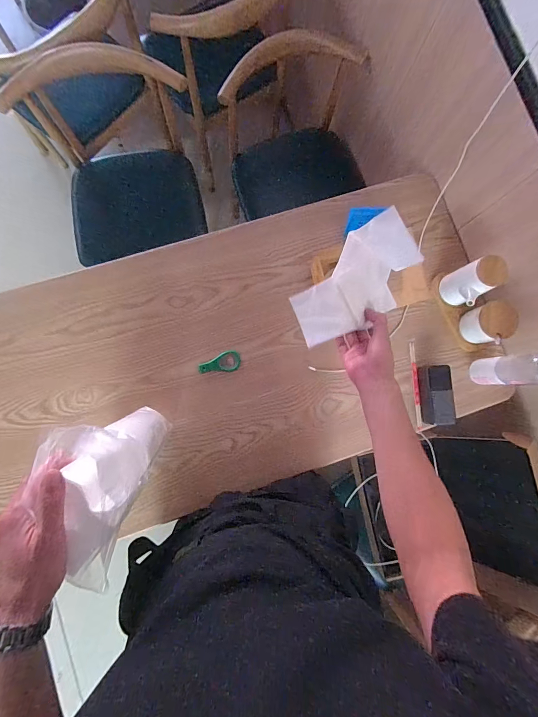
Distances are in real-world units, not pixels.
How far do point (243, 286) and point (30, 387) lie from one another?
0.464 meters

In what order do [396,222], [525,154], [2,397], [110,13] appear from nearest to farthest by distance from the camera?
1. [396,222]
2. [525,154]
3. [2,397]
4. [110,13]

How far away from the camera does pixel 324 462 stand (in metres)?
0.722

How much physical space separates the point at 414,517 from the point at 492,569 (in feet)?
1.763

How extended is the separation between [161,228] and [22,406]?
0.653m

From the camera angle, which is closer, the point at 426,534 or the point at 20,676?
the point at 20,676

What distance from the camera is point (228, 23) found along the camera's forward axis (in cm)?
81.3

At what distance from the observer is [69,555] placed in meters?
0.298

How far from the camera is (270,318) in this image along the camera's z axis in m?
0.719

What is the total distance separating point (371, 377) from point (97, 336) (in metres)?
0.529

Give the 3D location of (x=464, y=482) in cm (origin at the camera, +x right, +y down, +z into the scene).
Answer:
(47.6, 30.2, 81.0)

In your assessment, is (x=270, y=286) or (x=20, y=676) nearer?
(x=20, y=676)

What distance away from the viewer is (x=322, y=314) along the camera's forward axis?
52.6cm

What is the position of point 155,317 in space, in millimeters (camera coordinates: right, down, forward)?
(-238, -86, 697)

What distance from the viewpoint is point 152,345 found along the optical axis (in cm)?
68.5

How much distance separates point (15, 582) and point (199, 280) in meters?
0.566

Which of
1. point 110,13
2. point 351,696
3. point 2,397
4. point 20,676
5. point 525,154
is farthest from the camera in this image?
point 110,13

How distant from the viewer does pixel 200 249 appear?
704mm

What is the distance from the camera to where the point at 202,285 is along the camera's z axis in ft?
2.343

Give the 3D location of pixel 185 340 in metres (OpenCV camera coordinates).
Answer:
(-0.177, -0.038, 0.703)

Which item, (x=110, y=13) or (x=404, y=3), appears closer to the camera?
(x=404, y=3)

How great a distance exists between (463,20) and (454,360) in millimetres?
614

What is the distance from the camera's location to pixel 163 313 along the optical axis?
27.60 inches
